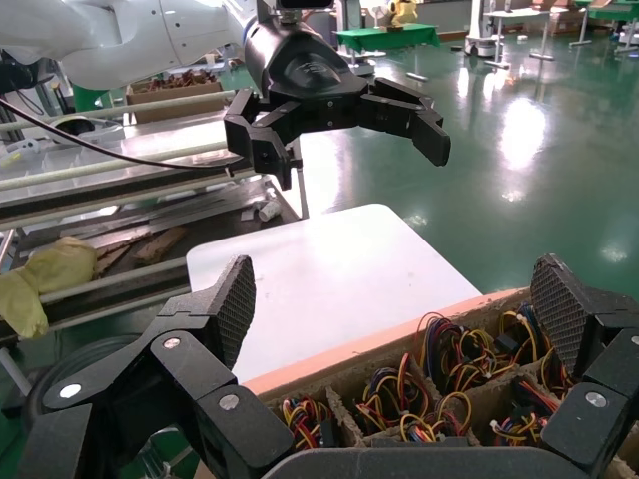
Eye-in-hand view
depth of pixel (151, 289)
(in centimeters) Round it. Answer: ~161 cm
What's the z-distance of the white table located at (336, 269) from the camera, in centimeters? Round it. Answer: ~102 cm
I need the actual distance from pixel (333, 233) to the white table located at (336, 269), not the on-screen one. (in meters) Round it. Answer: ~0.17 m
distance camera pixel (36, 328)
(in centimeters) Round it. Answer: ~144 cm
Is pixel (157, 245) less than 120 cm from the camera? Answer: No
